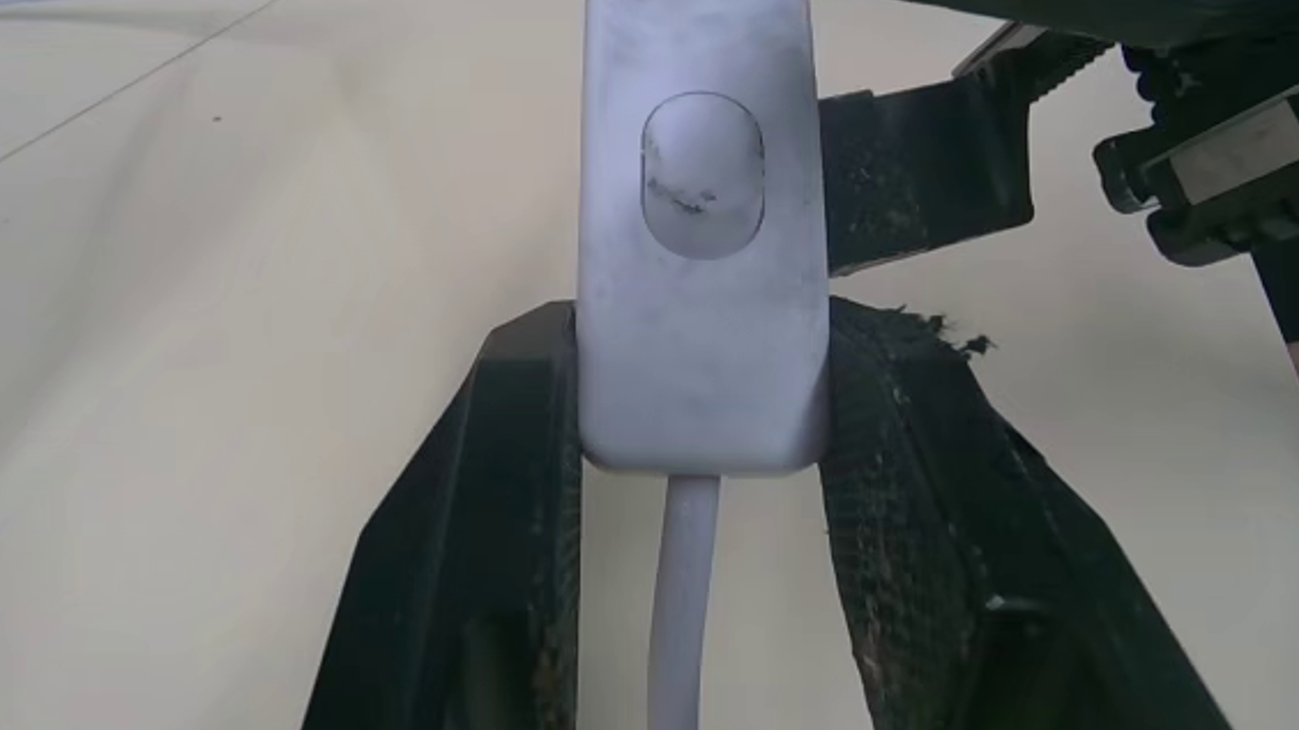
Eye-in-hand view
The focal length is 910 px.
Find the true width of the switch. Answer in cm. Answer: The estimated width of the switch is 1.2 cm.
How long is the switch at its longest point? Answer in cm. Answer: Physically, the switch is about 1.7 cm in length.
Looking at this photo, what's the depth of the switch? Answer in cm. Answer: From the lens, the switch is about 8.9 cm away.
